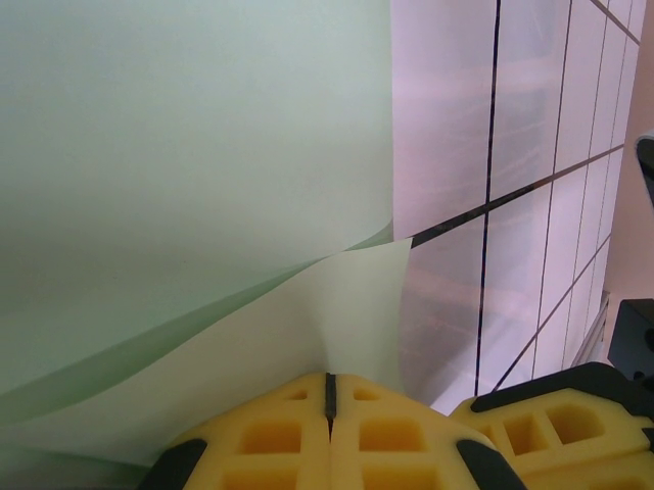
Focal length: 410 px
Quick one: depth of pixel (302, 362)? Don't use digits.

nine centimetres

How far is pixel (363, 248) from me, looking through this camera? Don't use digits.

ten centimetres

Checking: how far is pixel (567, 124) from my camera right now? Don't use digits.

twenty-four centimetres

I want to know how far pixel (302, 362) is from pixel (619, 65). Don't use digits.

forty-one centimetres

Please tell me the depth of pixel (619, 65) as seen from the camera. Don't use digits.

thirty-five centimetres

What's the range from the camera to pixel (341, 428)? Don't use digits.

seven centimetres

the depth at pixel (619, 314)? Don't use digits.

twelve centimetres

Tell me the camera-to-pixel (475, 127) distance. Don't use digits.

fourteen centimetres

